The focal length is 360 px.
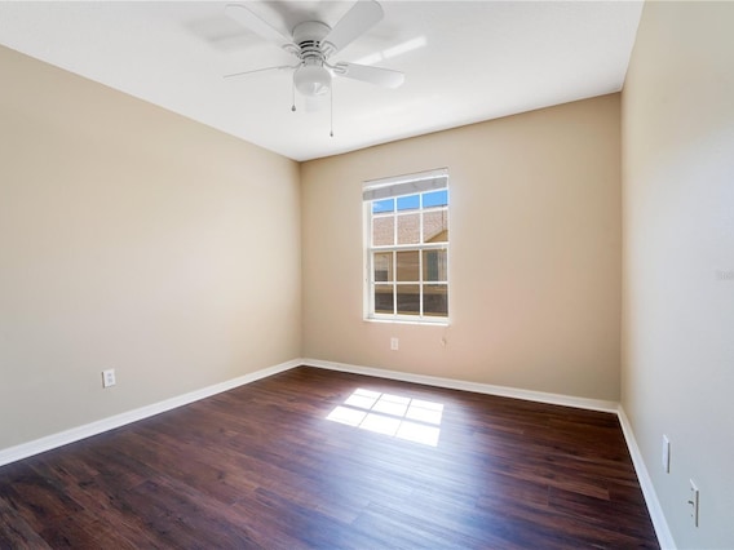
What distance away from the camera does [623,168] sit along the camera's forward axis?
2.78 meters

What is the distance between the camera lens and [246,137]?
3642 millimetres

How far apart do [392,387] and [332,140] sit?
2.62 meters

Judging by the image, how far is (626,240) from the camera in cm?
267

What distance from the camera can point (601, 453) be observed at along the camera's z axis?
2290 millimetres

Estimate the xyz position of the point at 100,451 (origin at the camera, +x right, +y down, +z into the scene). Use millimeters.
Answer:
(-1754, 1158, 2258)

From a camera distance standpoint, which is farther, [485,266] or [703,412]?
[485,266]

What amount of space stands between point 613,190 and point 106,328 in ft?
13.3

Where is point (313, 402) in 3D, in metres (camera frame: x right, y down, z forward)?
(-0.48, 1.14, 3.17)

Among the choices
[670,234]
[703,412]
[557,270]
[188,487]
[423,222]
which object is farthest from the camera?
[423,222]

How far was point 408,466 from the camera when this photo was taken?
2133 millimetres

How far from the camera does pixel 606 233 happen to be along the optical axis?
295 cm

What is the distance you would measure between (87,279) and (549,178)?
374cm

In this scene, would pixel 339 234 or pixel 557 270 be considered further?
pixel 339 234

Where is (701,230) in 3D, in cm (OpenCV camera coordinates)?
(108, -14, 121)

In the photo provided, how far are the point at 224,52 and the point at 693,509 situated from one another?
10.2 ft

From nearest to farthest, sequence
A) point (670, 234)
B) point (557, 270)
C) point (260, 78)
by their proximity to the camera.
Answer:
point (670, 234) → point (260, 78) → point (557, 270)

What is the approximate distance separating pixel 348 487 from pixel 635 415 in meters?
1.83

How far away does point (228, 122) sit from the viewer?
10.6ft

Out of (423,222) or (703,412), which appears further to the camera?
(423,222)

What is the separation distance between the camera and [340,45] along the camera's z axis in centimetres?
193

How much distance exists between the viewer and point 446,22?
203cm

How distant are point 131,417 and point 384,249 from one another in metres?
2.83
